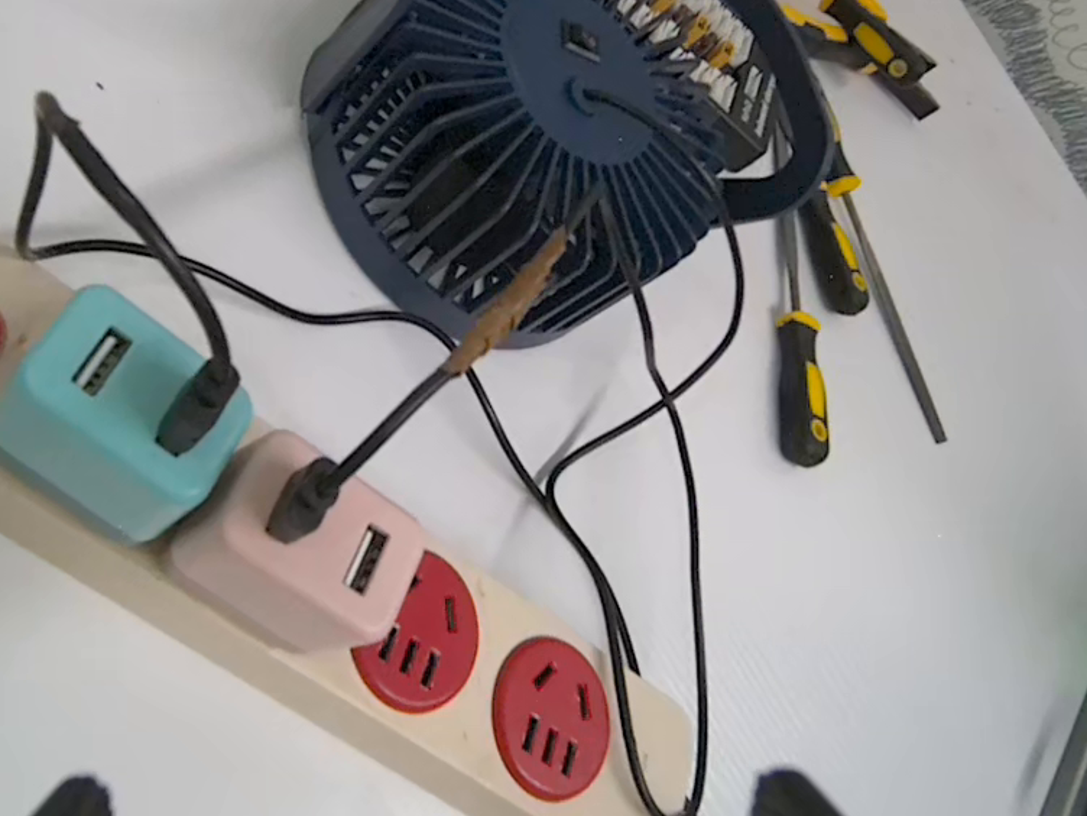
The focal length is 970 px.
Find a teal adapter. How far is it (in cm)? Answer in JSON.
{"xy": [116, 407], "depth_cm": 17.8}
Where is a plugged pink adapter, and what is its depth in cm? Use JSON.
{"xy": [308, 557], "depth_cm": 18.7}
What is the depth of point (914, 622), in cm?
38.7
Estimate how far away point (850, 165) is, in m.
0.490
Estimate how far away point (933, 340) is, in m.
0.470
